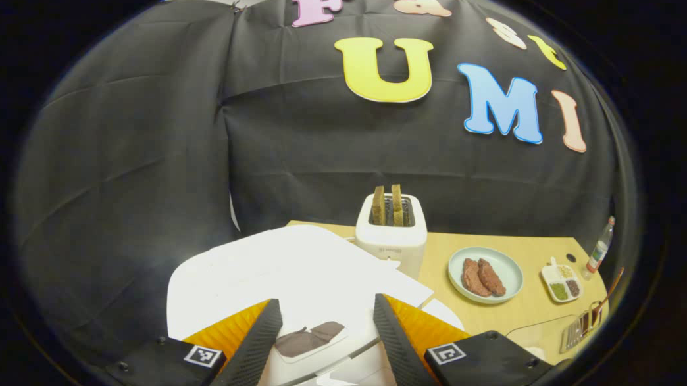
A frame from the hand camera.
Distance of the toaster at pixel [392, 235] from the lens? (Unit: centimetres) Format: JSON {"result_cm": 36.6}
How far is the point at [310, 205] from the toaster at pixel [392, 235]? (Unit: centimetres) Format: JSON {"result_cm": 51.6}
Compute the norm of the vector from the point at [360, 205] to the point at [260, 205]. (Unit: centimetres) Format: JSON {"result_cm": 43.8}
